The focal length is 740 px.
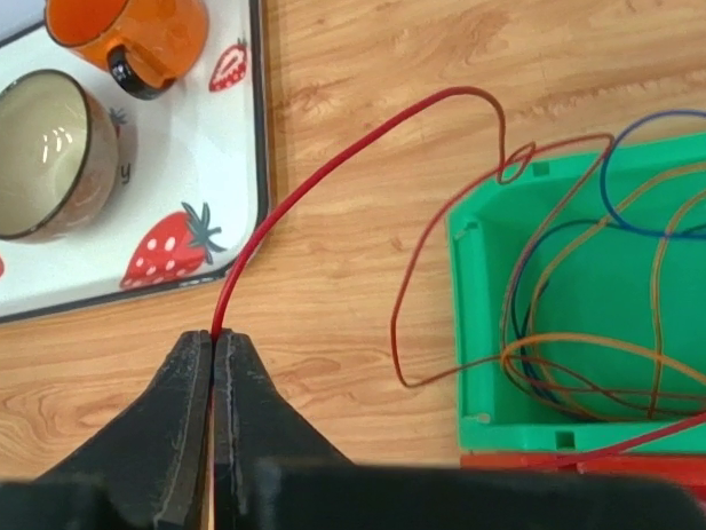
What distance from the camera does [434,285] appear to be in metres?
0.425

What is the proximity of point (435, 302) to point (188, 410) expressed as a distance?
1.092ft

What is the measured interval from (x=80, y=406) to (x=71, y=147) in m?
0.196

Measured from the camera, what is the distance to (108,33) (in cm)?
45.9

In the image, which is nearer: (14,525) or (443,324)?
(14,525)

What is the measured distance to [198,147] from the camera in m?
0.514

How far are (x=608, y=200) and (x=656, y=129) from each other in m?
0.103

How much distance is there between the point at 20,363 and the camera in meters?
0.546

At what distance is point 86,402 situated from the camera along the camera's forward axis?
509 mm

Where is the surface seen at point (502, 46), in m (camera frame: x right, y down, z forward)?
(0.083, -0.124, 0.441)

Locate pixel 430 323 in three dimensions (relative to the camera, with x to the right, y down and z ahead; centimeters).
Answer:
(4.1, 3.2, 42.0)

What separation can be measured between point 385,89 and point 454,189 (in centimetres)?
8.2

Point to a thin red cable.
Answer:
[312,176]

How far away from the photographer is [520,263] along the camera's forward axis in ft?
1.262

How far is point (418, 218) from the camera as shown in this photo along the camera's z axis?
1.436ft

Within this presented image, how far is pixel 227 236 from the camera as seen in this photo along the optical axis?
48.6cm

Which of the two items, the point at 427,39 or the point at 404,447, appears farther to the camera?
the point at 427,39

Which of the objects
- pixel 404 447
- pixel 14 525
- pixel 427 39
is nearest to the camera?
pixel 14 525
